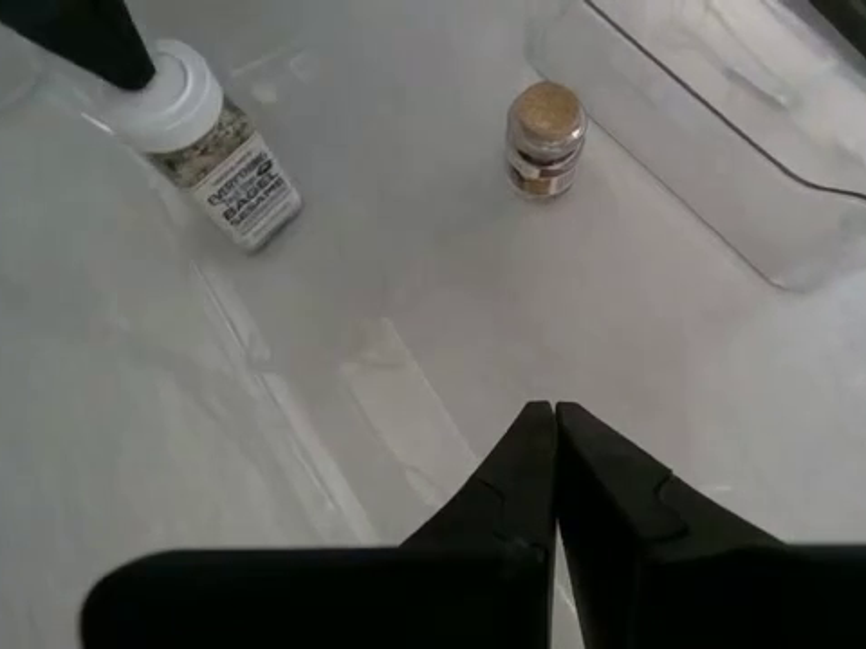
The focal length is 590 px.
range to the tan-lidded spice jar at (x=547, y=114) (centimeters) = 28.1
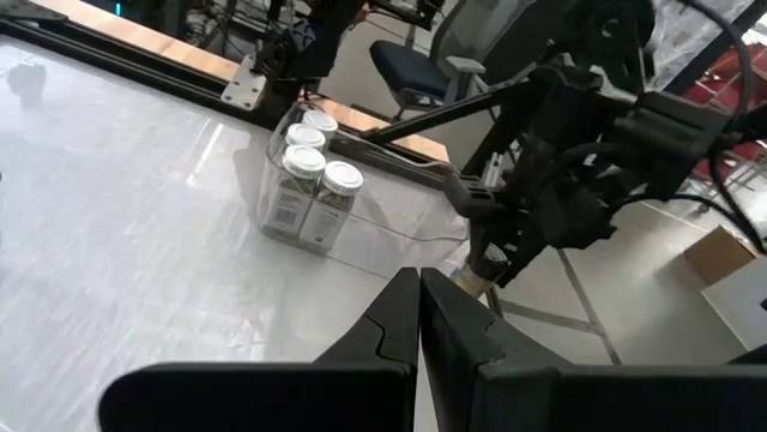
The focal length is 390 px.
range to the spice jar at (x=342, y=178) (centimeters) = 43.0
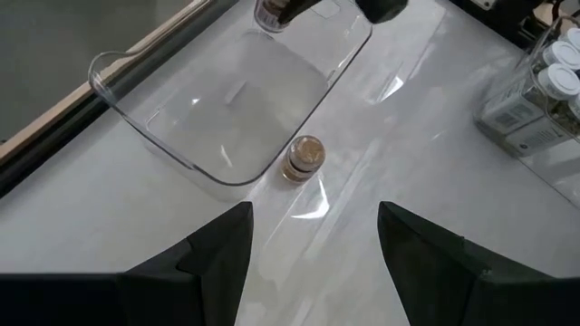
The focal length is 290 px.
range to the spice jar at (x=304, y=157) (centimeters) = 30.4
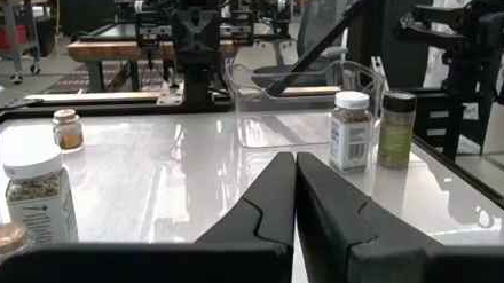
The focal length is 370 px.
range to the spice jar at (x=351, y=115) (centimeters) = 50.5
